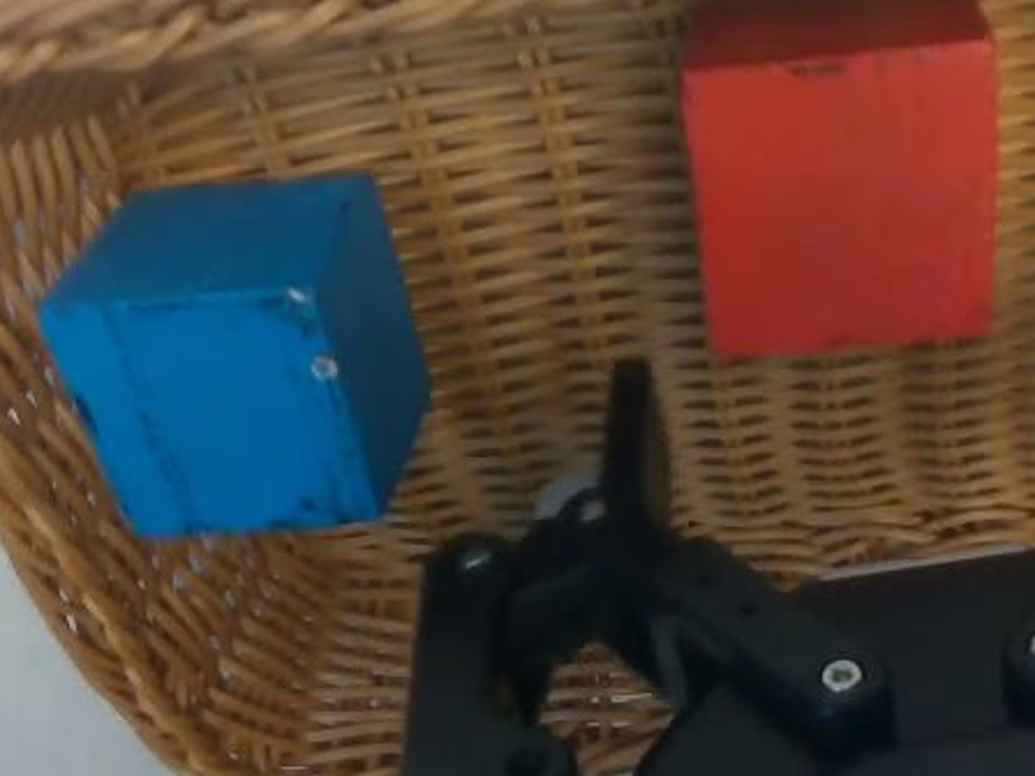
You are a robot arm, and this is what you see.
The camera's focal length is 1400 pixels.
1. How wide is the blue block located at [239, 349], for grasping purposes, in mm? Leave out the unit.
68
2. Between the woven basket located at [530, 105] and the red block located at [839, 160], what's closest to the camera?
red block
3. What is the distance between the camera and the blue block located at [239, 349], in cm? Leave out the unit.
24.1
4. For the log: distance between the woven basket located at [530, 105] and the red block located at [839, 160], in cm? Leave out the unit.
7.6
